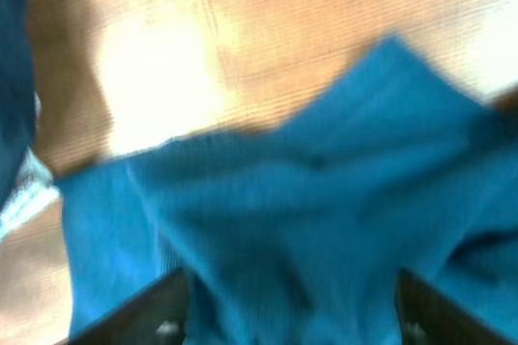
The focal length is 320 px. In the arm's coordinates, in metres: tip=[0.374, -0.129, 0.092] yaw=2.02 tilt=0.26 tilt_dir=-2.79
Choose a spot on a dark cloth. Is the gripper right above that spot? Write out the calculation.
Dark cloth: pixel (9, 80)
Where the gripper would land: (288, 199)
Offset right in the image: about -0.123 m
Offset up in the image: about 0.063 m
Image right, in the arm's axes = (cos(yaw), sin(yaw)) = (cos(2.02), sin(2.02)) = (-0.434, 0.901)
Image up, in the arm's axes = (-sin(yaw), cos(yaw)) = (-0.901, -0.434)
Move = offset right * image right + offset up * image up = -0.123 * (-0.434, 0.901) + 0.063 * (-0.901, -0.434) = (-0.003, -0.138) m
Target = tip + move = (0.374, -0.129) + (-0.003, -0.138) = (0.371, -0.267) m
Distance to move = sqrt((-0.003)^2 + (-0.138)^2) = 0.138 m
Lined up (within 0.02 m)? 0.138 >= 0.02, so no
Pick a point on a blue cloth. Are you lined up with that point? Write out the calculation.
Blue cloth: pixel (427, 185)
Where the gripper would land: (288, 199)
Offset right in the image: about 0.083 m
Offset up in the image: about 0.009 m
Image right, in the arm's axes = (cos(yaw), sin(yaw)) = (cos(2.02), sin(2.02)) = (-0.434, 0.901)
Image up, in the arm's axes = (-sin(yaw), cos(yaw)) = (-0.901, -0.434)
Move = offset right * image right + offset up * image up = 0.083 * (-0.434, 0.901) + 0.009 * (-0.901, -0.434) = (-0.044, 0.071) m
Target = tip + move = (0.374, -0.129) + (-0.044, 0.071) = (0.330, -0.058) m
Distance to move = sqrt((-0.044)^2 + 0.071^2) = 0.084 m
Lined up (within 0.02 m)? 0.084 >= 0.02, so no
